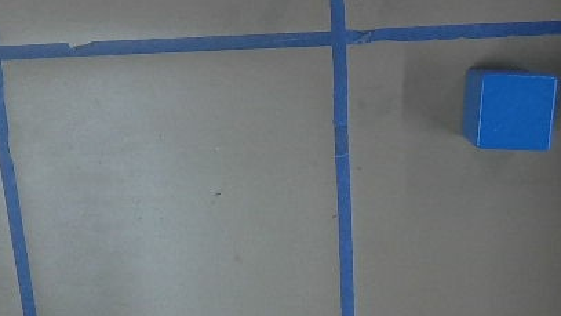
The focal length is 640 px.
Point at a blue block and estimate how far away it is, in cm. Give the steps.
Pixel: (510, 105)
Endpoints: (506, 149), (513, 72)
Apparent size = √((513 − 506)² + (149 − 72)²) = 77 px
Real size ≈ 5.0 cm
Distance = focal length × real size ÷ apparent size = 640 × 5.0 ÷ 77 = 41.6 cm
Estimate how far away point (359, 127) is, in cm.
46.5
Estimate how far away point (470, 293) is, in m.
0.494
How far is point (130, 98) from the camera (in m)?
0.459
